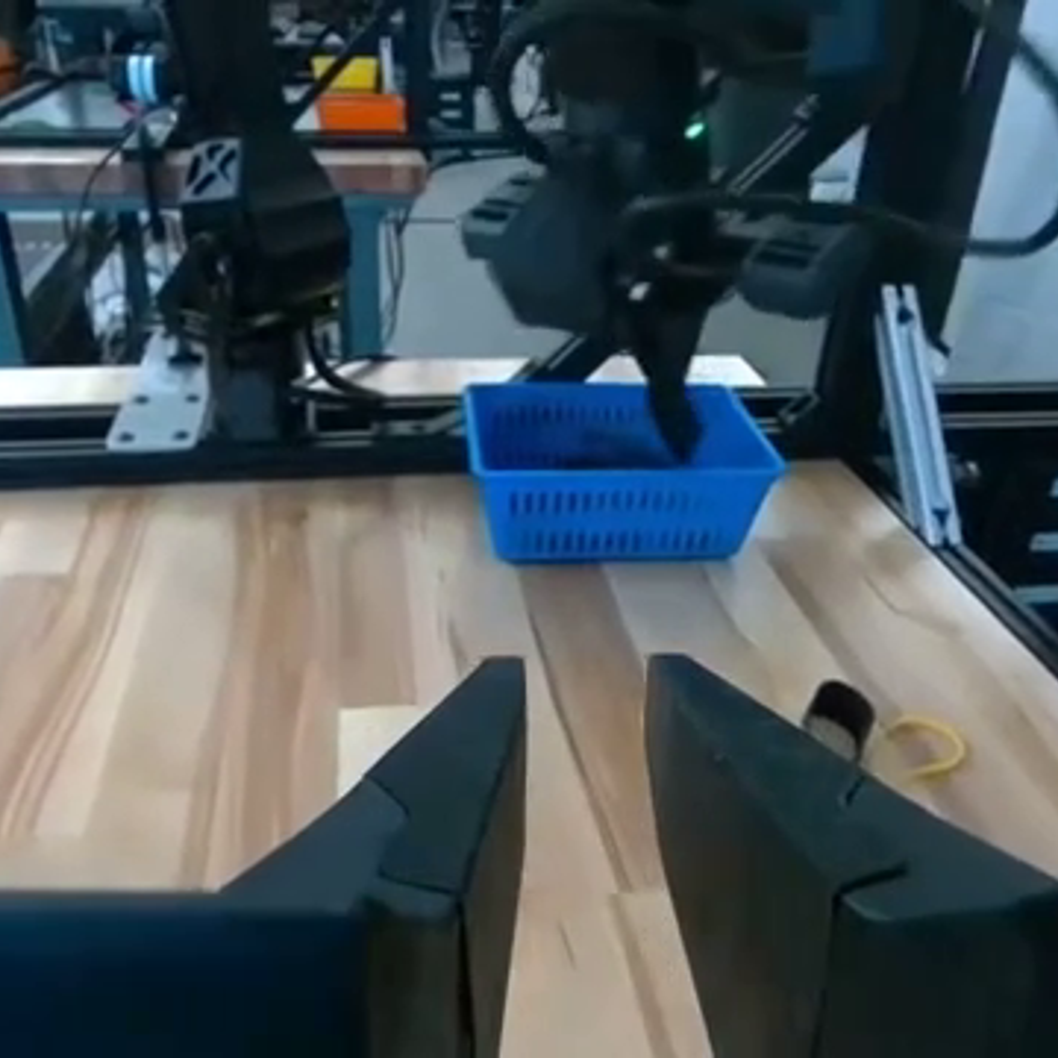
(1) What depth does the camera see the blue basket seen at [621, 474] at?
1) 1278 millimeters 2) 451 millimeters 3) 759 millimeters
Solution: 2
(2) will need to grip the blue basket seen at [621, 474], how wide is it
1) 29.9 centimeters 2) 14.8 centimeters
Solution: 2
